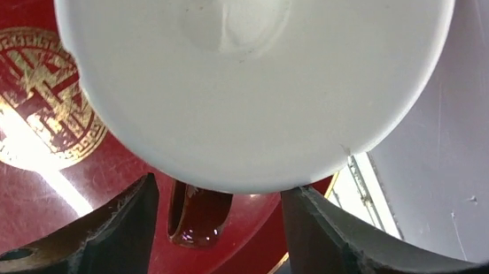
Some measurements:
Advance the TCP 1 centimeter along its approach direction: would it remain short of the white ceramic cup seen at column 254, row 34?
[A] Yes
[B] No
[A]
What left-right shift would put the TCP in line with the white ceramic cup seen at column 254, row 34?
right: 0.012 meters
